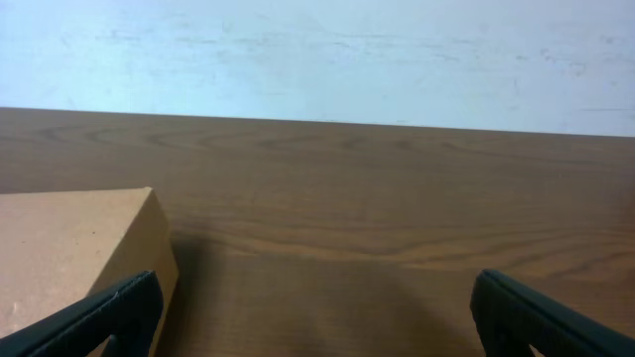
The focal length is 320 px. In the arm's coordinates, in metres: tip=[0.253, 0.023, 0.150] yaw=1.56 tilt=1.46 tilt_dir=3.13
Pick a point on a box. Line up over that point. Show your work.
Box: pixel (82, 238)
Where the gripper would land: below the picture
Gap right in the picture ≈ -0.139 m
Gap up in the picture ≈ 0.081 m
Picture right, in the arm's axes = (cos(yaw), sin(yaw)) = (cos(1.56), sin(1.56)) = (0.011, 1.000)
Picture up, in the arm's axes = (-sin(yaw), cos(yaw)) = (-1.000, 0.011)
Move = gap right × picture right + gap up × picture up = -0.139 × (0.011, 1.000) + 0.081 × (-1.000, 0.011) = (-0.083, -0.138) m
New position = tip + move = (0.253, 0.023) + (-0.083, -0.138) = (0.170, -0.115) m
Distance to move = √((-0.083)² + (-0.138)²) = 0.161 m
Already lined up (within 0.02 m)? 0.161 ≥ 0.02, so no
